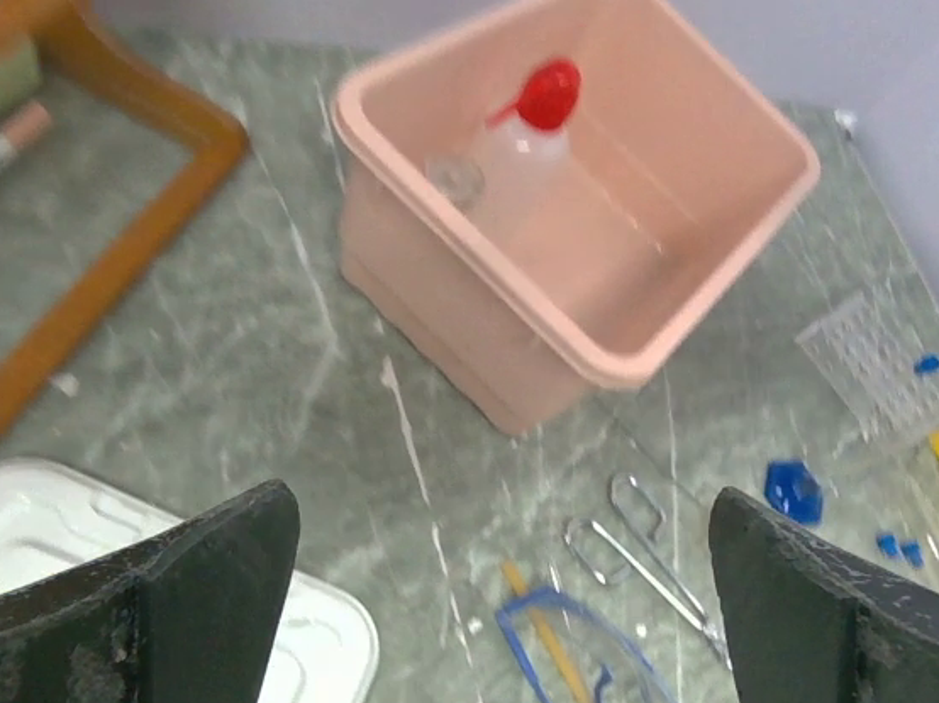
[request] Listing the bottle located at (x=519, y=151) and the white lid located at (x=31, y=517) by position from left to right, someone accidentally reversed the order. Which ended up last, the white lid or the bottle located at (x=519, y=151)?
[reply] The white lid
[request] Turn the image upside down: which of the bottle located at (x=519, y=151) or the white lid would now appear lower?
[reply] The bottle
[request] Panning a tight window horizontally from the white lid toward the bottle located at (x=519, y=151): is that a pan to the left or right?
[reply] Right
